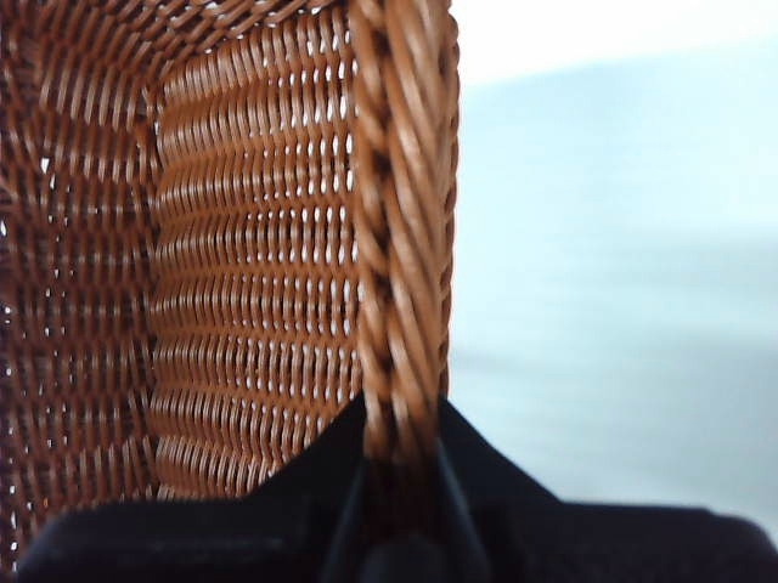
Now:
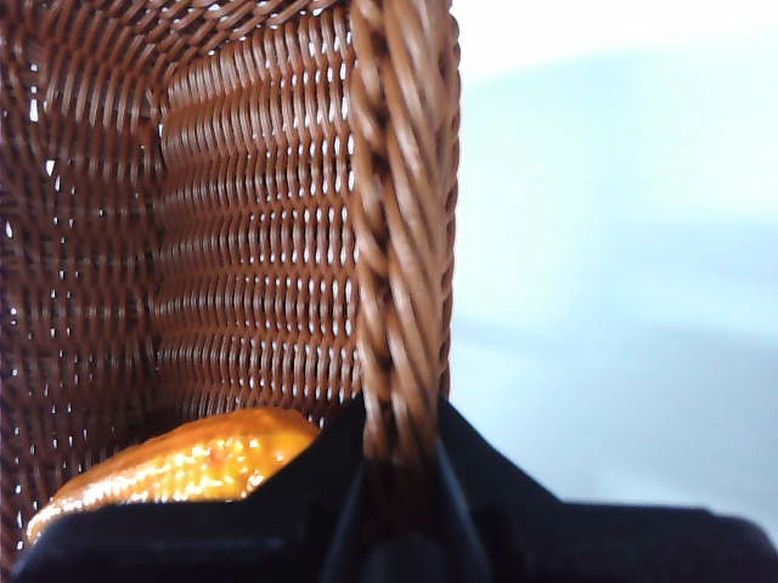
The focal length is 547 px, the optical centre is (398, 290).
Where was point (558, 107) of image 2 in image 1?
[490, 155]
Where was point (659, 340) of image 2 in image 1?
[584, 361]
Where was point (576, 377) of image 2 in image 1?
[514, 399]
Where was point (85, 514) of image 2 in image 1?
on the gripper
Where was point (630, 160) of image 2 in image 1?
[553, 201]
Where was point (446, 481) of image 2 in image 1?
on the gripper
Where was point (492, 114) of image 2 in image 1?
hidden
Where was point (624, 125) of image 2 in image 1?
[546, 170]
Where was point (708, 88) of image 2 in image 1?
[616, 134]
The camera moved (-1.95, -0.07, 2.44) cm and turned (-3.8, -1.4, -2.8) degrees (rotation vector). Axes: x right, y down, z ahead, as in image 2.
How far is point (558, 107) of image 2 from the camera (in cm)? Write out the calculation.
In image 1: (490, 155)
Lens distortion: small
Without the rotation = (490, 155) rotated by (3.8, 1.4, 2.8) degrees = (513, 120)
Parallax in x = 513 - 558 = -45 px
Pixels from centre = 513 - 398 = 115 px
Depth = (focal length * move right - pixels from centre * move ahead) / parallax = (547 * (-1.95) - 115 * 2.44) / (-45) = (-1066.65 - 280.6) / (-45) = -1347.25 / (-45) = 29.9 cm
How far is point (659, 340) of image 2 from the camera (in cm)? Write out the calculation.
In image 1: (584, 361)
Lens distortion: small
Without the rotation = (584, 361) rotated by (3.8, 1.4, 2.8) degrees = (595, 334)
Parallax in x = 595 - 659 = -64 px
Pixels from centre = 595 - 398 = 197 px
Depth = (focal length * move right - pixels from centre * move ahead) / parallax = (547 * (-1.95) - 197 * 2.44) / (-64) = (-1066.65 - 480.68) / (-64) = -1547.33 / (-64) = 24.2 cm
